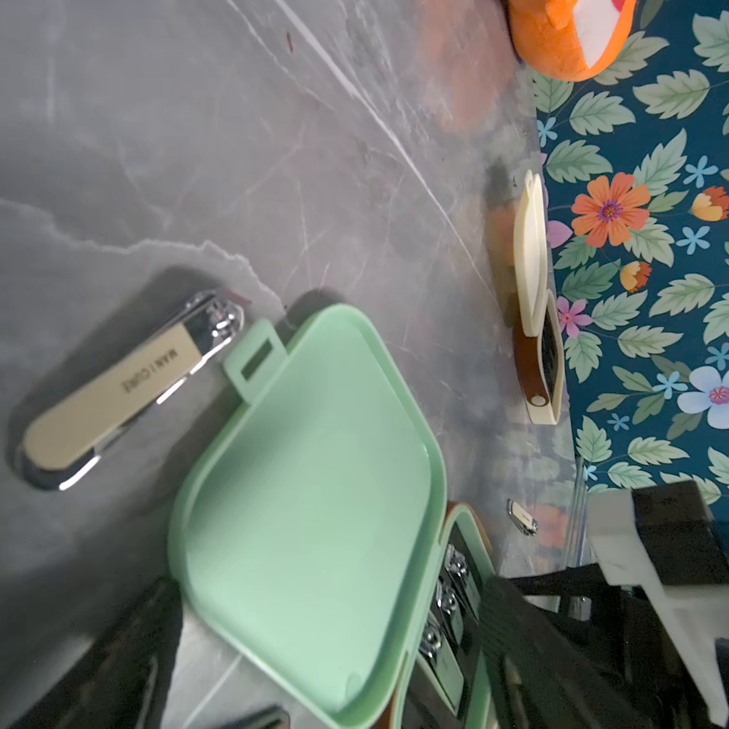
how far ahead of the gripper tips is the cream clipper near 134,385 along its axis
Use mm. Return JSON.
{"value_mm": 16}
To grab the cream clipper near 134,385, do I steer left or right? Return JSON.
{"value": "left"}
